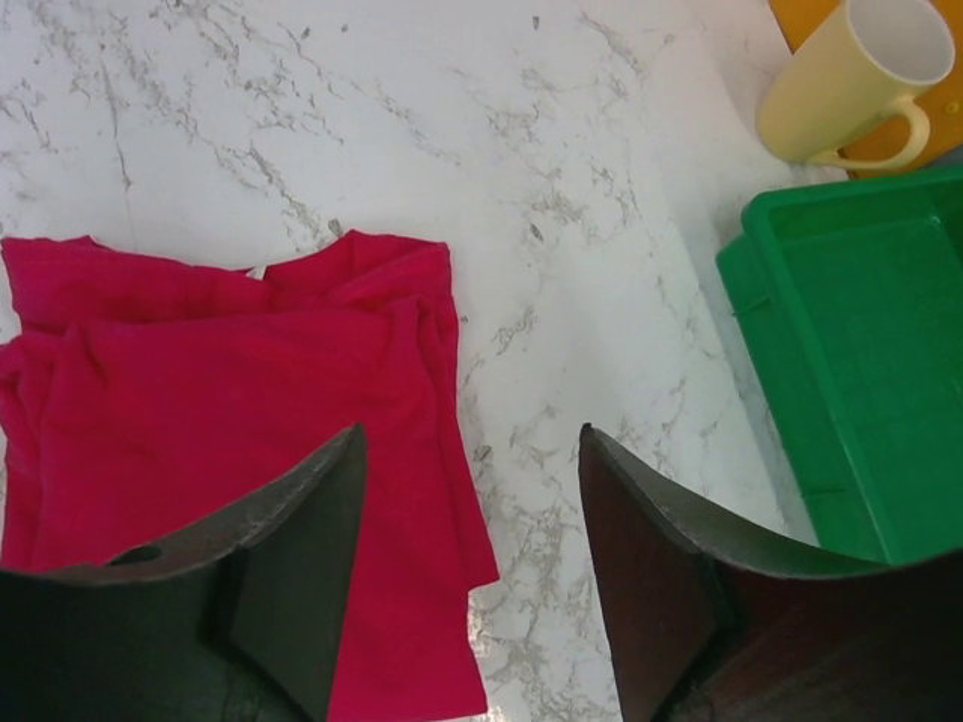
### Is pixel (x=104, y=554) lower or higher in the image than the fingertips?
lower

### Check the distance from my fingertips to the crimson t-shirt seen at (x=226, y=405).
7.3 inches

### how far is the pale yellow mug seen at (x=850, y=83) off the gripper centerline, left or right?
right by 9.6 inches

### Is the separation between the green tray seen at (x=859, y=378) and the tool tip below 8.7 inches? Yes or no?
no

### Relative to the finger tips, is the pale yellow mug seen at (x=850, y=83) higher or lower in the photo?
higher

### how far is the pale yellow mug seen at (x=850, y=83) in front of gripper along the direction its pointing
11.7 inches

